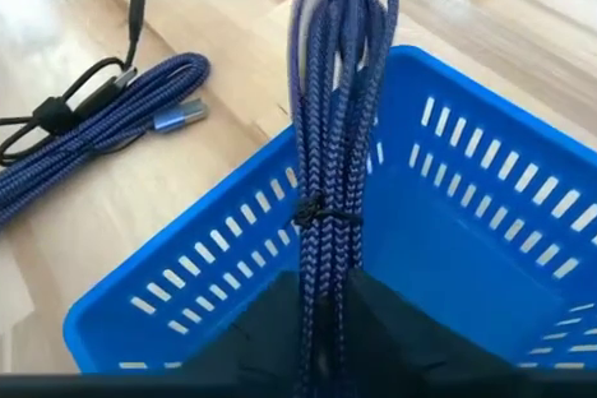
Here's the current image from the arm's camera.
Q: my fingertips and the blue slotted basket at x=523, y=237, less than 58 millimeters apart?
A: no
